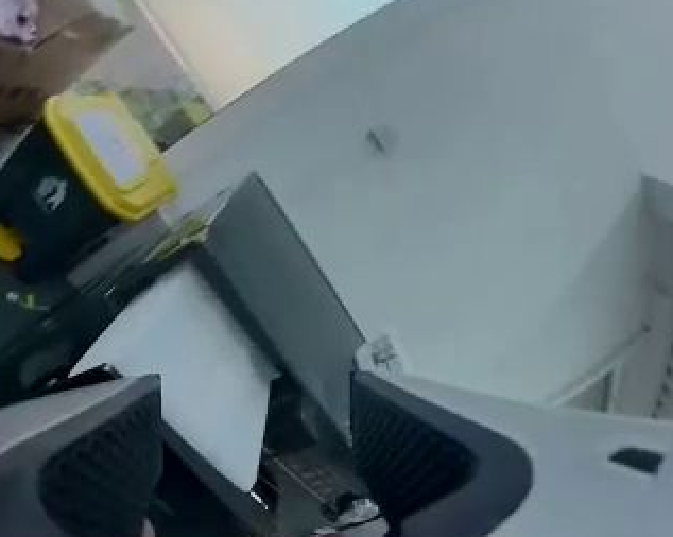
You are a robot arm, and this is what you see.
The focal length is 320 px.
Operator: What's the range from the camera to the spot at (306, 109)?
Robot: ~965 mm
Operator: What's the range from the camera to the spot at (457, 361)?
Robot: ~1638 mm
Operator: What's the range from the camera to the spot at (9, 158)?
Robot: ~531 mm
